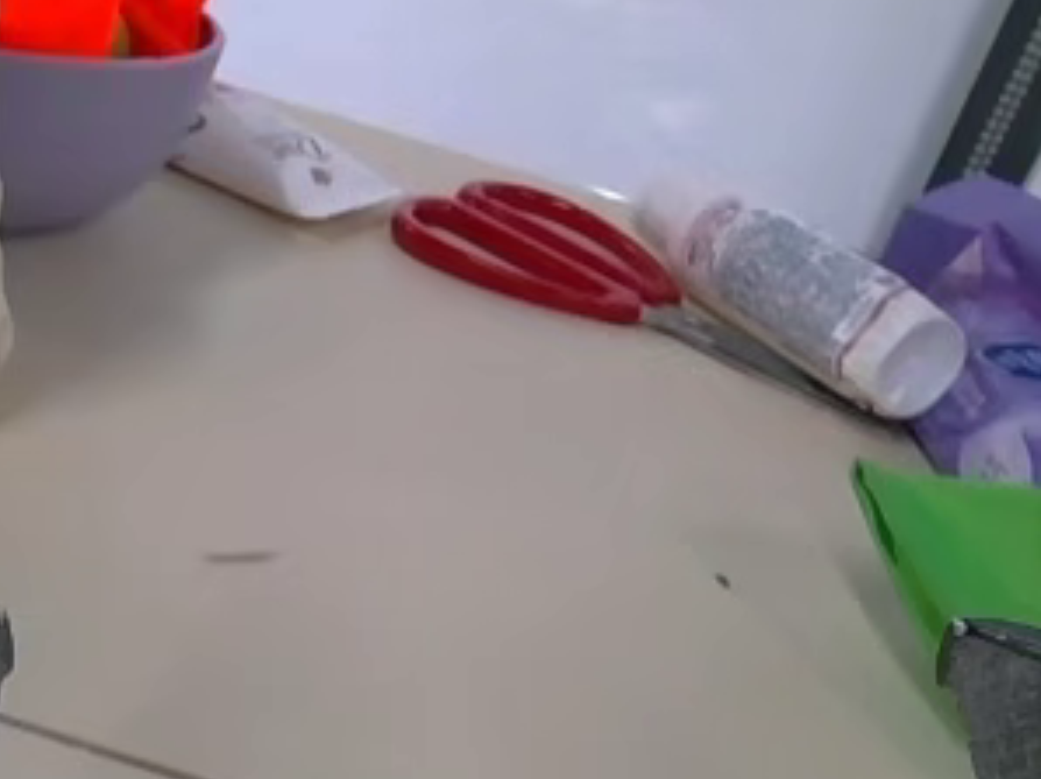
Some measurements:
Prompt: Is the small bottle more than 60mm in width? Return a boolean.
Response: False

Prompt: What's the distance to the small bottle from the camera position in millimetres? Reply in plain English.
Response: 440mm from the camera.

